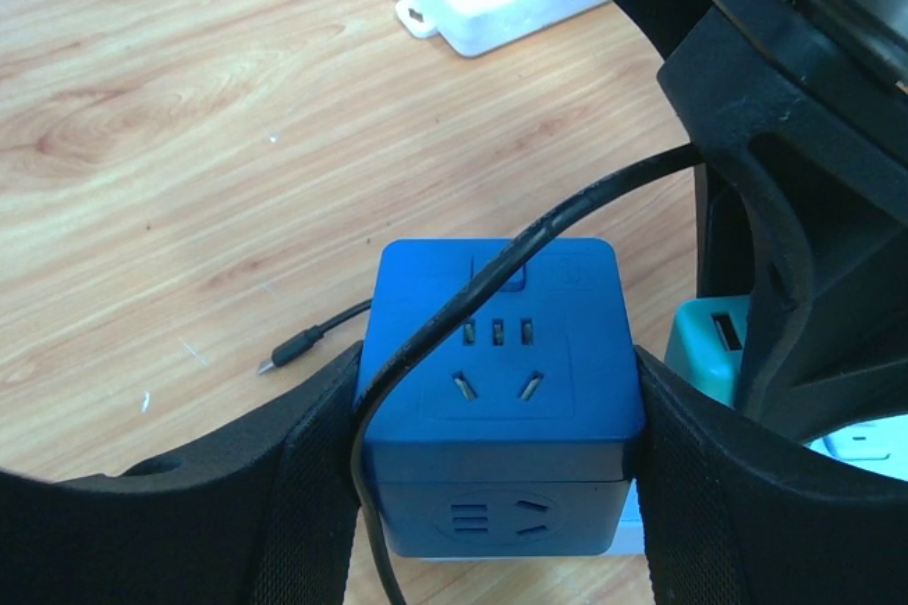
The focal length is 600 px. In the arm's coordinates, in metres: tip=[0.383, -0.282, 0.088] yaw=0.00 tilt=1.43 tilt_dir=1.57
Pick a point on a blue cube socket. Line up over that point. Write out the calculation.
Blue cube socket: at (507, 426)
Going straight down, the gripper lands at: (504, 354)
Gap right in the image ≈ 0.001 m
Gap up in the image ≈ -0.026 m
Image right, in the arm's axes = (cos(yaw), sin(yaw)) = (cos(0.00), sin(0.00)) = (1.000, 0.000)
Image up, in the arm's axes = (-sin(yaw), cos(yaw)) = (0.000, 1.000)
Move = gap right × image right + gap up × image up = 0.001 × (1.000, 0.000) + (-0.026) × (0.000, 1.000) = (0.001, -0.026) m
Goal = tip + move = (0.383, -0.282) + (0.001, -0.026) = (0.384, -0.308) m
Distance to move = √(0.001² + (-0.026)²) = 0.026 m
Already lined up (within 0.02 m)? 0.026 ≥ 0.02, so no
